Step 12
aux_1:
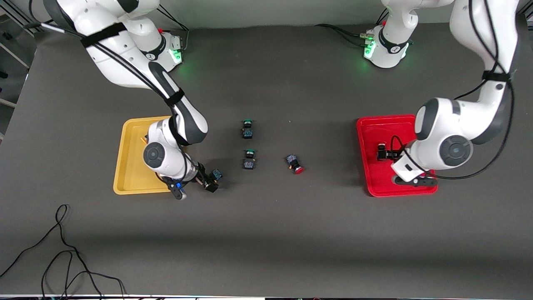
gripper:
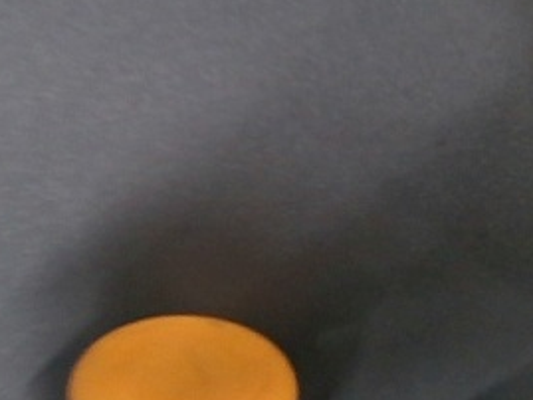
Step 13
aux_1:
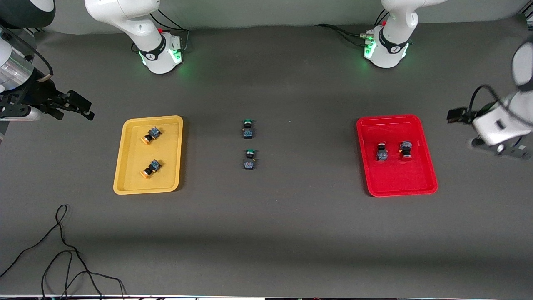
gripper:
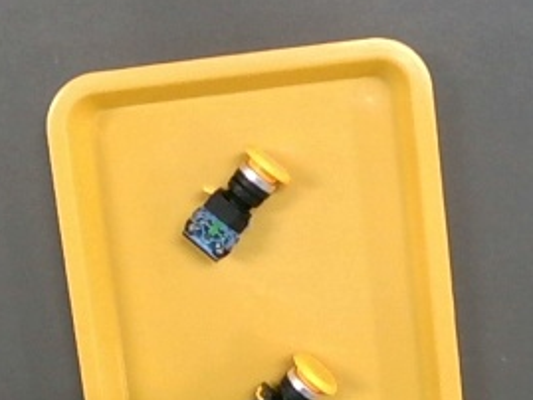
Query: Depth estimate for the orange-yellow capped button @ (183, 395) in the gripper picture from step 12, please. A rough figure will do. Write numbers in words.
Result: one hundred twenty-six millimetres
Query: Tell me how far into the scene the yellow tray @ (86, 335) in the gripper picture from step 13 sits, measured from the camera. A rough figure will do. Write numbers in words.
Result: five hundred thirty-six millimetres
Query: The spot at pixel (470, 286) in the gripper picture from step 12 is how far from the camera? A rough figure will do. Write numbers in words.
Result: one hundred forty-four millimetres
